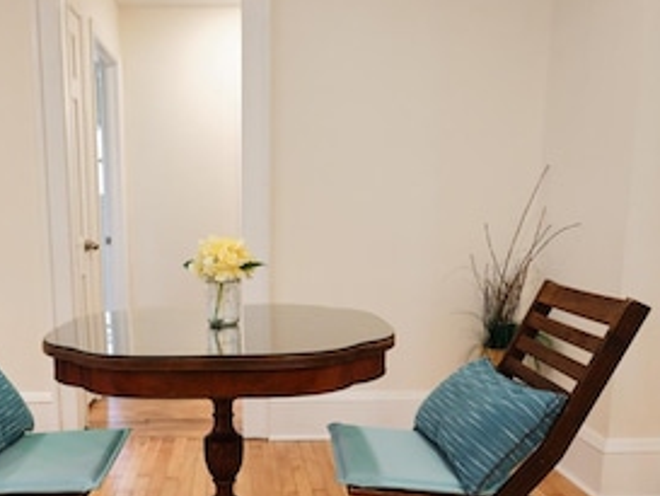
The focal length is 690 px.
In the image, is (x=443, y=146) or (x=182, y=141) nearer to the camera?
(x=443, y=146)

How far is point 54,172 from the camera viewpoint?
3.07 meters

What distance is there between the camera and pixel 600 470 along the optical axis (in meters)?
2.65

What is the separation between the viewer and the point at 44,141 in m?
3.05

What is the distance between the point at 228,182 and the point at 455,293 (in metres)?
2.27

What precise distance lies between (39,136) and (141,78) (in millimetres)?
2026

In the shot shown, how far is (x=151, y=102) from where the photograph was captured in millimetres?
4970

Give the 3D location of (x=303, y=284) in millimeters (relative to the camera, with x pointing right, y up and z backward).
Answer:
(-139, -181, -3247)

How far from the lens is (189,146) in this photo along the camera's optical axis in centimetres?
502

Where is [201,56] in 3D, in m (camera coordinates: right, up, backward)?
(-0.93, 1.30, -5.00)

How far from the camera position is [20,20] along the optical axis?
3.03 m

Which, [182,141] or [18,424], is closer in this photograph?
[18,424]

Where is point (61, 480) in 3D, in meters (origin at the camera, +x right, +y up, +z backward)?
(-0.60, -0.52, -1.42)

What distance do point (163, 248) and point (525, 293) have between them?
8.90 ft

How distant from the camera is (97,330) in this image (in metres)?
1.65

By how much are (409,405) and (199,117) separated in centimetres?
272

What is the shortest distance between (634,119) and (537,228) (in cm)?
78

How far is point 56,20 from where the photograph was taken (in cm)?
304

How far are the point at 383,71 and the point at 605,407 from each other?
169 centimetres

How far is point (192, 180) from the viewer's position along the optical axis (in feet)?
16.5

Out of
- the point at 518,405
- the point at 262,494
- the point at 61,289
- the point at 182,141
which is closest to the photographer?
the point at 518,405

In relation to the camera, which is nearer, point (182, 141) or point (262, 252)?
point (262, 252)

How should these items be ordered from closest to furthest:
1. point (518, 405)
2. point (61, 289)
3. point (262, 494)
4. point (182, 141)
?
point (518, 405), point (262, 494), point (61, 289), point (182, 141)
